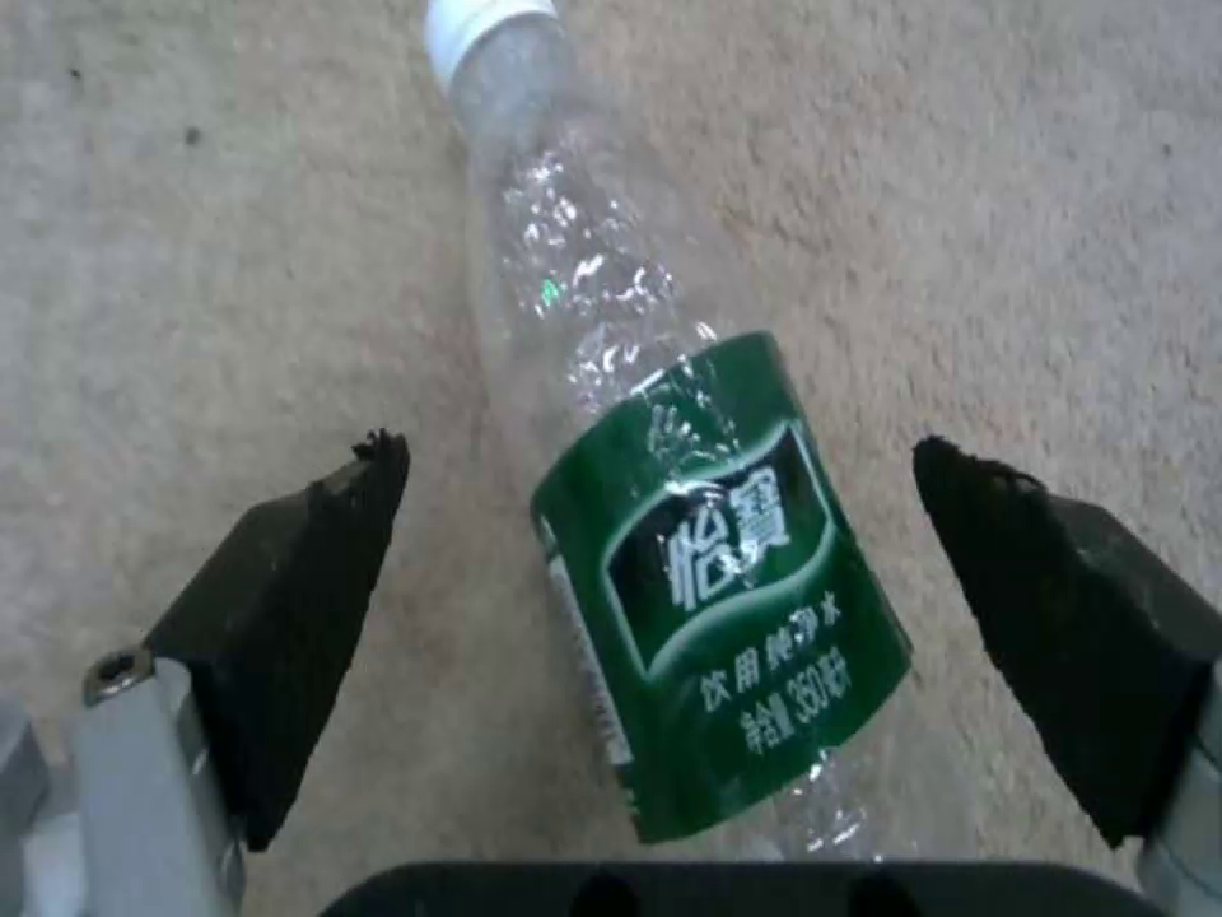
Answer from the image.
Report the depth value at the green label. No need to be exact. Reply in plain English. Estimated at 10 centimetres.
open gripper how much for the green label? No need to be exact. Reply in plain English. I'd put it at 5 centimetres.
